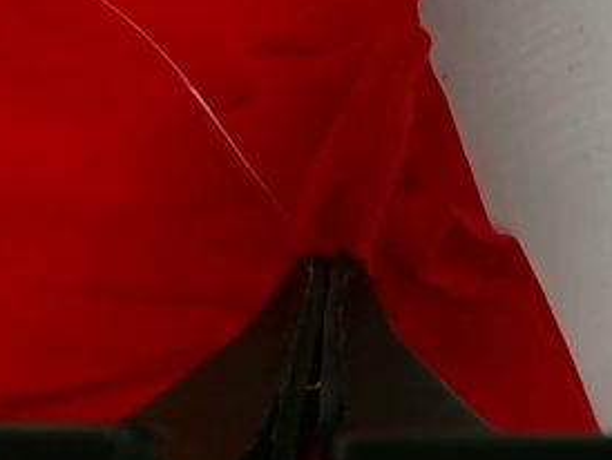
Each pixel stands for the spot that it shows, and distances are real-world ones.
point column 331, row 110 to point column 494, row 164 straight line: 39 mm
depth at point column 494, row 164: 188 mm
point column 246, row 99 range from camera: 177 mm
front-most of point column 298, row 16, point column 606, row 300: point column 298, row 16
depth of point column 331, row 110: 178 mm
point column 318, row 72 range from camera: 175 mm
